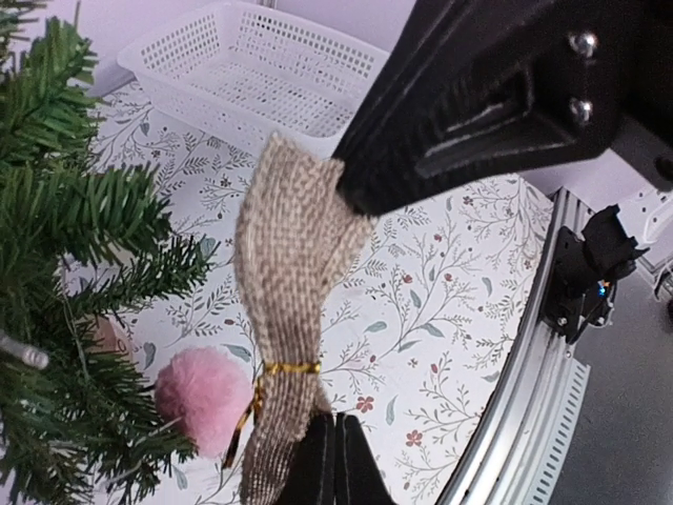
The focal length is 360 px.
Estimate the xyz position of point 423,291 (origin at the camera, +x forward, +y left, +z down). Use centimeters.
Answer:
(40.8, -10.5, 5.2)

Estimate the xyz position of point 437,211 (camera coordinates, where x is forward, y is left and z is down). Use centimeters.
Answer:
(47.8, -14.4, -4.9)

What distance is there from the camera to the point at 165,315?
1.087 feet

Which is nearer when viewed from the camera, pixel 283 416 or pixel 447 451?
pixel 283 416

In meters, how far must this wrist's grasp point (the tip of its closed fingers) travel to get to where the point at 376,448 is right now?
0.260

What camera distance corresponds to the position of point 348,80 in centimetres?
52.8

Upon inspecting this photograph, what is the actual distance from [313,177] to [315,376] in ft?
0.143

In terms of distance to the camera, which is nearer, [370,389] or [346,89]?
[370,389]

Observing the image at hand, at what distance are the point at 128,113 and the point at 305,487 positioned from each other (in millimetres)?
565

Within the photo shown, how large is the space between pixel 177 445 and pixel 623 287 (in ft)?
2.248

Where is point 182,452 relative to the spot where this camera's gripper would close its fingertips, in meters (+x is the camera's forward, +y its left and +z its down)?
(0.049, 0.073, 0.047)

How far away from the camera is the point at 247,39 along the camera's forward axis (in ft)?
1.772

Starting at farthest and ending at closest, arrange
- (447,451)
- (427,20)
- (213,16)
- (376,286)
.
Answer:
(213,16) > (376,286) > (447,451) > (427,20)

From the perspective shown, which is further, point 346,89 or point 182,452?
point 346,89

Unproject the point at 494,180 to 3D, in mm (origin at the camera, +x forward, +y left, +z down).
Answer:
(543, -266, -111)

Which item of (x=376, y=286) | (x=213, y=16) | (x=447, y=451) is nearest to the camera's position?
(x=447, y=451)

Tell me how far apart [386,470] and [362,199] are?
31.6cm

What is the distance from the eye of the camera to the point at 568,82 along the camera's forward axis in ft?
0.219

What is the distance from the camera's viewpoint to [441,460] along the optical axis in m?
0.310

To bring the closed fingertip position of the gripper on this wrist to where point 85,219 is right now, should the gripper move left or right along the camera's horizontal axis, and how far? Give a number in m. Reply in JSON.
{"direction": "left", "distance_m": 0.089}

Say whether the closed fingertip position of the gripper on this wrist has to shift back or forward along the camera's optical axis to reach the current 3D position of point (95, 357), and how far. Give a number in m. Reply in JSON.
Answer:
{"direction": "forward", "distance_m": 0.076}

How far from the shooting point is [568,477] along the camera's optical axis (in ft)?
1.023

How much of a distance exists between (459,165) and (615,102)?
0.155 feet

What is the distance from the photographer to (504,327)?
15.95 inches

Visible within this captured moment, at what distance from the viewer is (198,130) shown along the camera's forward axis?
467 millimetres

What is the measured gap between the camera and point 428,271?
1.388 ft

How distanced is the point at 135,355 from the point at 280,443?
29.6 centimetres
